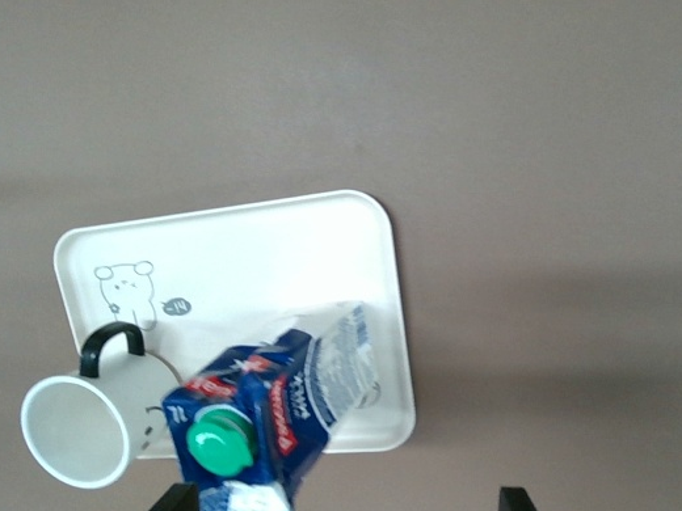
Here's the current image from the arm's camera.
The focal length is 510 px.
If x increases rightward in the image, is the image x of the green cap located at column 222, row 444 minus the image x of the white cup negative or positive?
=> Positive.
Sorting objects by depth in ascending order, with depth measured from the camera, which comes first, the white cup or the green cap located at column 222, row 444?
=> The green cap.
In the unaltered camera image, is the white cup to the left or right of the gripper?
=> Left.
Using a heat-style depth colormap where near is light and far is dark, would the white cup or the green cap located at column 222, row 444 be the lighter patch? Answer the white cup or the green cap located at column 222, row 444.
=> The green cap.
